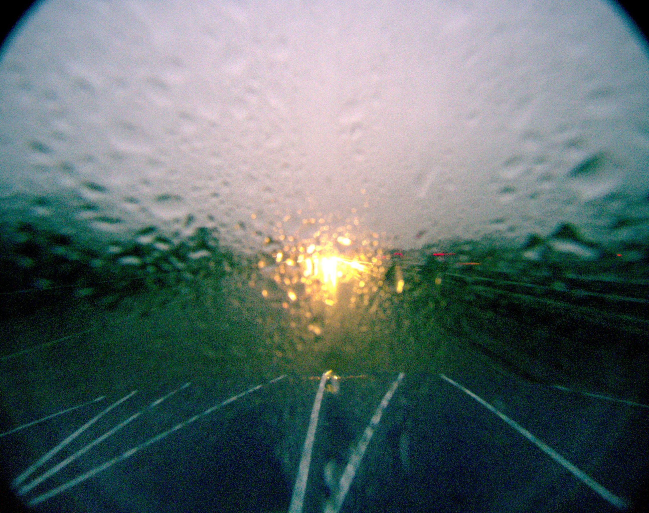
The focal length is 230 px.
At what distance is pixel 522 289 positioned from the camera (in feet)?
18.9

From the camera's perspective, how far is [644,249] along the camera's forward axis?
15392mm

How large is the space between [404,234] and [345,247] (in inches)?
592

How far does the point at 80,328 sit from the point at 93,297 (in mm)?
10619

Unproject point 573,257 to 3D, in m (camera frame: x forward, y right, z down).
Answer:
(18.94, 20.57, -0.10)

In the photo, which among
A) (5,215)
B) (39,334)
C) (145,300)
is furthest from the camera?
(5,215)

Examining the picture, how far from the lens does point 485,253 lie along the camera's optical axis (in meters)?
29.8

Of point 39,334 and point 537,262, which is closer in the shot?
point 39,334

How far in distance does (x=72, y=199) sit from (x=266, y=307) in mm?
12471

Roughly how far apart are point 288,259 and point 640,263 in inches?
2402

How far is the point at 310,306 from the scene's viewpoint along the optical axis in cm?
762

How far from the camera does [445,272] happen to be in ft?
28.4

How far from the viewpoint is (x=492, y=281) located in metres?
6.25

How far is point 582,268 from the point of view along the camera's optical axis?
60.1 feet

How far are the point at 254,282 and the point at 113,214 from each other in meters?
8.68

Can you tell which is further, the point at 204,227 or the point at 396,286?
the point at 204,227

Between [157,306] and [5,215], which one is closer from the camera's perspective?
[157,306]

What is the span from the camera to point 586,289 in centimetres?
396

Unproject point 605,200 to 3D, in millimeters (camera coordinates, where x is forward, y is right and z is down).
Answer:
(17289, 21202, -4435)

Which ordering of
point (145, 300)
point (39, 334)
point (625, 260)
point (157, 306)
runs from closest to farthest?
point (39, 334)
point (157, 306)
point (145, 300)
point (625, 260)

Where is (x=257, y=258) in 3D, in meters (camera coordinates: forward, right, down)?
(50.52, -15.21, -0.09)

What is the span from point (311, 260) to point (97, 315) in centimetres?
4714

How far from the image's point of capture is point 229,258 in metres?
30.3
